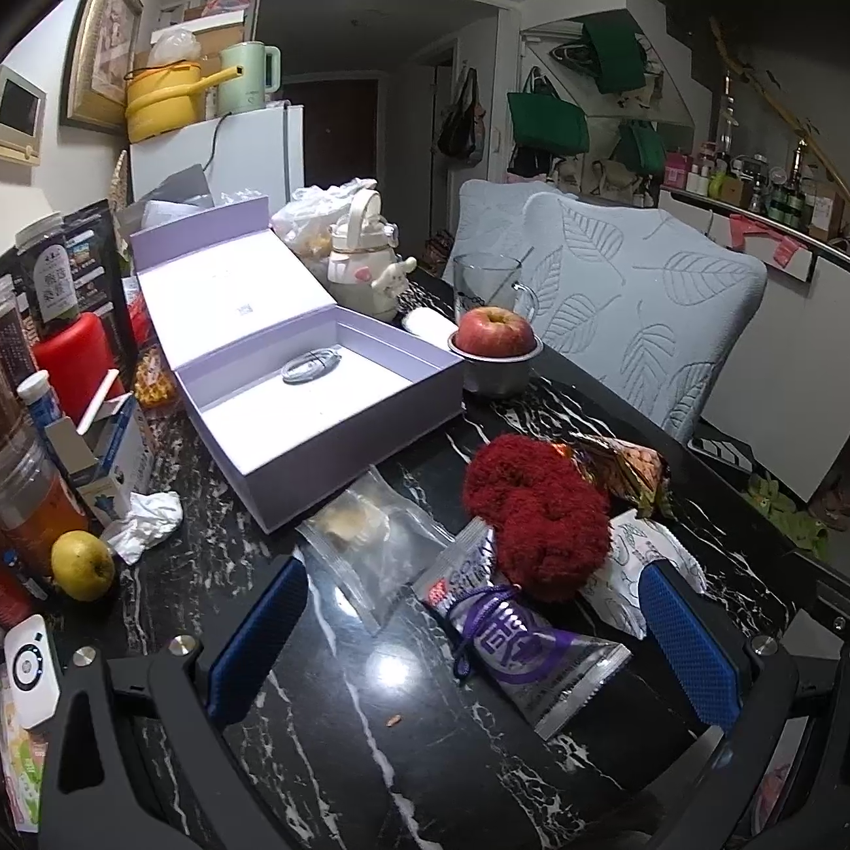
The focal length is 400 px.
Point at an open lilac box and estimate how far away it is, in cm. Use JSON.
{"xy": [314, 393], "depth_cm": 40.9}
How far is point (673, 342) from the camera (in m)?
0.490
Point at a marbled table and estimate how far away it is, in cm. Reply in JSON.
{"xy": [354, 720], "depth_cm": 17.4}
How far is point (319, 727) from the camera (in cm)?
16.7
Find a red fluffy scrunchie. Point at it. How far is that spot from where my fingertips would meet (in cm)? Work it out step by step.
Where the fingertips would meet: at (467, 547), depth ≈ 13.1 cm
Red fluffy scrunchie: at (537, 517), depth ≈ 21.1 cm
Ahead = object depth - fingertip depth = 21.1 - 13.1 = 8.0 cm
Right of the fingertips ≈ 3.7 cm
Down from the fingertips ≈ 0.5 cm
Straight-line distance = √(ahead² + right² + down²) = √(8.0² + 3.7² + 0.5²) = 8.8 cm
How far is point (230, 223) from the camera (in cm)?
45.5
